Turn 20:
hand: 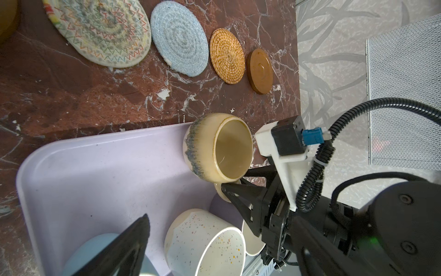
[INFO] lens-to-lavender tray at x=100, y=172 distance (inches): 7.3
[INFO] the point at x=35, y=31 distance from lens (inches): 6.1
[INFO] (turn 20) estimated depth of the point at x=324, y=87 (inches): 24.4
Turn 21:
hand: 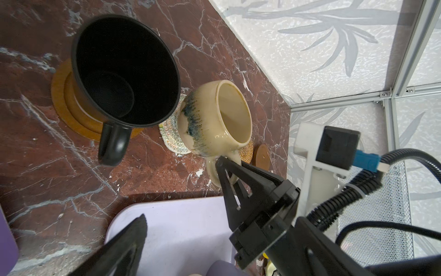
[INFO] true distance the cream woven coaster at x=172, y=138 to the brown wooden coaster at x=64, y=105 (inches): 5.6
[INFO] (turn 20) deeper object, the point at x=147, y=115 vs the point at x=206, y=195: point at x=206, y=195
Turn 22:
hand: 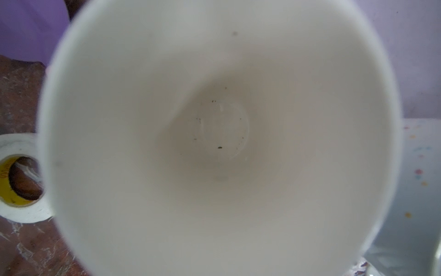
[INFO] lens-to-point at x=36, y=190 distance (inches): 5.5
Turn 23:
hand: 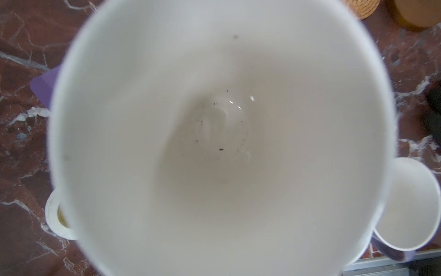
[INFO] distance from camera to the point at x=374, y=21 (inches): 10.5
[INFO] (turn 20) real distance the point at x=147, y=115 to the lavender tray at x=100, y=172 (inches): 3.5
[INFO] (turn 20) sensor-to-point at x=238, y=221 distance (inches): 9.3
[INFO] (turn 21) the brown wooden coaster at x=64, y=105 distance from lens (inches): 6.8
